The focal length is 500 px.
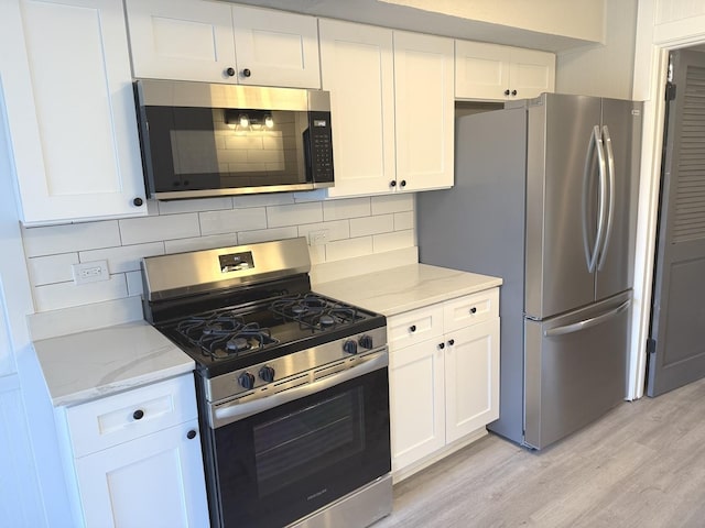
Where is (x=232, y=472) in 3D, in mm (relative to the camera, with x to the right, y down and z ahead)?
(-402, 702, 1679)

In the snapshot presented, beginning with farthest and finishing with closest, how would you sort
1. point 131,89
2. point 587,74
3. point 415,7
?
1. point 587,74
2. point 415,7
3. point 131,89

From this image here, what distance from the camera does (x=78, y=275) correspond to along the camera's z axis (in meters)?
1.96

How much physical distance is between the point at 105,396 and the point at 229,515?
23.4 inches

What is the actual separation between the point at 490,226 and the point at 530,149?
1.45 ft

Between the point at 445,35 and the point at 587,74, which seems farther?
the point at 587,74

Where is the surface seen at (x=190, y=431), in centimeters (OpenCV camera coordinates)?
(-54, 56, 166)

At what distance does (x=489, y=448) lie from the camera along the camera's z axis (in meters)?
2.71

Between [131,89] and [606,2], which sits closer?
[131,89]

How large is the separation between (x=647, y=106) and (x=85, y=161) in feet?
9.33

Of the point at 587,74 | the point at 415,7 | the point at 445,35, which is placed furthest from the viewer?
the point at 587,74

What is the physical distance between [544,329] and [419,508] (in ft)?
3.41

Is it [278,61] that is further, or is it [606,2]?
[606,2]

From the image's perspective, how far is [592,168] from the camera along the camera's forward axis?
2506 mm

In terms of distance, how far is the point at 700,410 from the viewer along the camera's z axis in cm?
299

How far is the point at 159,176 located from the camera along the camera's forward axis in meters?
1.76

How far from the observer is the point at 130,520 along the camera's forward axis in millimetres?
1595

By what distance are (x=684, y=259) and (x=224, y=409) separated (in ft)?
9.58

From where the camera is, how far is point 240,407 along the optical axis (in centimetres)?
166

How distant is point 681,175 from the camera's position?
9.71ft

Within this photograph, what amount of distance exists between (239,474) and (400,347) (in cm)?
88

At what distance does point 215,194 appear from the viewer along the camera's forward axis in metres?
1.89

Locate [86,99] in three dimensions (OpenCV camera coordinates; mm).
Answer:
(-895, -554, 1679)
